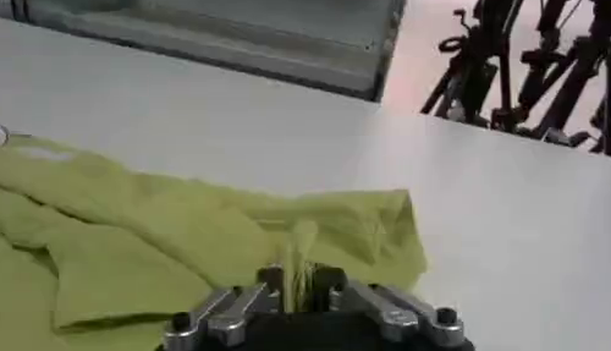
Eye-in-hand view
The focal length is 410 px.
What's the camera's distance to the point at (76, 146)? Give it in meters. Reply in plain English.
The z-distance from the camera to the point at (76, 146) is 0.333 meters.
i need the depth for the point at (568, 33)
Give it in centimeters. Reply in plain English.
From where the picture was taken, the point at (568, 33) is about 111.5 centimeters away.
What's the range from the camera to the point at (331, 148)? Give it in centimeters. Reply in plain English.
The distance from the camera to the point at (331, 148) is 42.3 centimeters.
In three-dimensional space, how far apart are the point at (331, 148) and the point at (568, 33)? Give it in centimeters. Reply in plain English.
In the real scene, the point at (331, 148) and the point at (568, 33) are separated by 103.0 centimeters, point to point.
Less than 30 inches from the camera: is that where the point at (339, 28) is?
Nope.
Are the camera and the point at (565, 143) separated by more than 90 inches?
Nope.
